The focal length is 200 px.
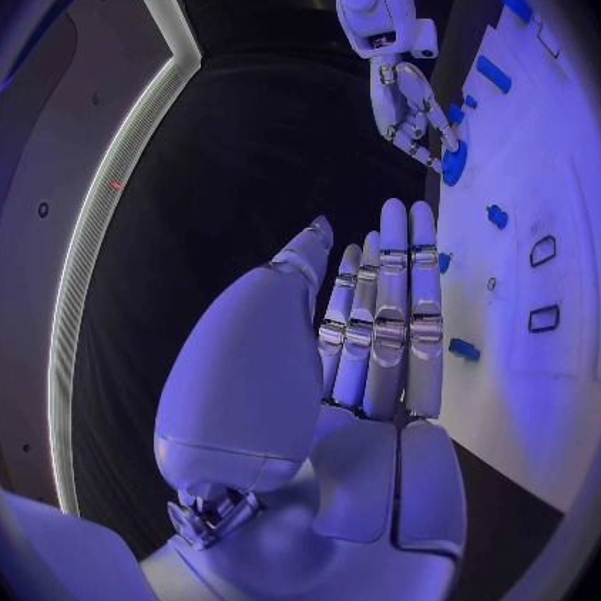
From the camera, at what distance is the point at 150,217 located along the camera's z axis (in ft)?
2.255

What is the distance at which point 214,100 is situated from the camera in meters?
0.778

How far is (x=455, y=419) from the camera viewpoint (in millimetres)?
133

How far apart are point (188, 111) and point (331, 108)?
82.7 cm

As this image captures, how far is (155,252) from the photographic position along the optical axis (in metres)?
0.649

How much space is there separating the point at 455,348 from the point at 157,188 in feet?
3.614

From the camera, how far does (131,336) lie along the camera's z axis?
1.975 ft

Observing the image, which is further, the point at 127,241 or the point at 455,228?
the point at 127,241

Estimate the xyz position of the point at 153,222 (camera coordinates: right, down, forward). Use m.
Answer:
(-0.651, -0.270, 0.679)

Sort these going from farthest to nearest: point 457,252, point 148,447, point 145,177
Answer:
1. point 145,177
2. point 148,447
3. point 457,252

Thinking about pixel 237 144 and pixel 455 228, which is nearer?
pixel 455 228

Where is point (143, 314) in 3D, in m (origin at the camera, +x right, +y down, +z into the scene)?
(-0.618, 0.049, 0.612)

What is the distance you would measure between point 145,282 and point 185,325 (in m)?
0.274

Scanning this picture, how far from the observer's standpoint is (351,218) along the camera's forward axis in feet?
1.975

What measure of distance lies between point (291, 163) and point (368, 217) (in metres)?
0.314

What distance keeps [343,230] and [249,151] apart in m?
0.453

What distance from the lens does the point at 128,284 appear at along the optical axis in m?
0.646

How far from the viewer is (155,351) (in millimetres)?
581

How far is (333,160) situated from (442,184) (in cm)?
44.3

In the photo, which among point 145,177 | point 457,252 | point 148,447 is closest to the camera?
point 457,252

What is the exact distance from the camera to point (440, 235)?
24.1 centimetres

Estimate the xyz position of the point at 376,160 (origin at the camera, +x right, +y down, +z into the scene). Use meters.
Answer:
(0.290, -0.419, 0.624)

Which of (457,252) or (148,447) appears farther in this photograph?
(148,447)
